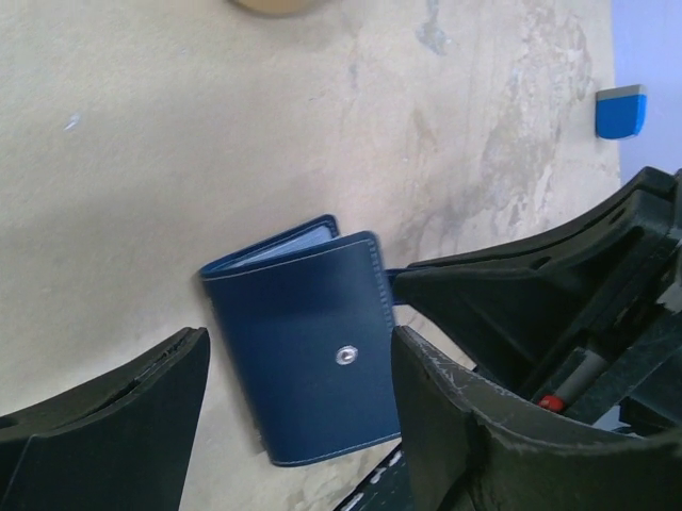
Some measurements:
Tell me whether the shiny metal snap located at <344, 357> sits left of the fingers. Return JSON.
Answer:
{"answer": false}
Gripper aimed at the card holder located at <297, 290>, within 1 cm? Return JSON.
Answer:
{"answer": false}
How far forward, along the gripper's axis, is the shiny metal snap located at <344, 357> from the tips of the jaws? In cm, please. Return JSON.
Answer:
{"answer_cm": 2.2}
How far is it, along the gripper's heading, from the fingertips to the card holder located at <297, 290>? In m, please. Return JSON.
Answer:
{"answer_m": 0.039}
